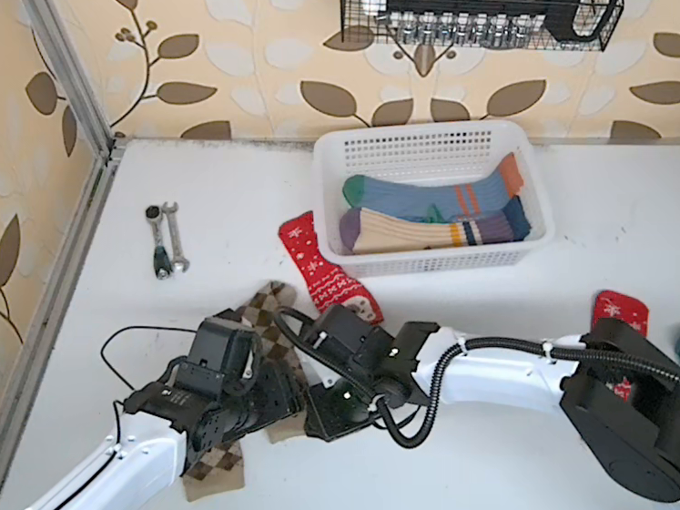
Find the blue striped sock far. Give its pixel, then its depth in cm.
(504, 180), 109.5 cm
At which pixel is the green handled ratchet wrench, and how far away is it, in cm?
(164, 266), 104.3 cm
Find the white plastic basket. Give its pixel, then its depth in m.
(390, 198), 1.129 m
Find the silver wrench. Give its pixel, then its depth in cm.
(169, 210), 113.3 cm
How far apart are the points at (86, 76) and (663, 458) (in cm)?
106.0
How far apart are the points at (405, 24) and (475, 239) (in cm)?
36.3
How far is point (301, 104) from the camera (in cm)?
120.2
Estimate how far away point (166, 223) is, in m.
1.113
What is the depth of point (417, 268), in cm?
101.2
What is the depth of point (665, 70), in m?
1.139
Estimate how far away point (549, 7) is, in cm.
85.8
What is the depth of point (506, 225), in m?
1.073
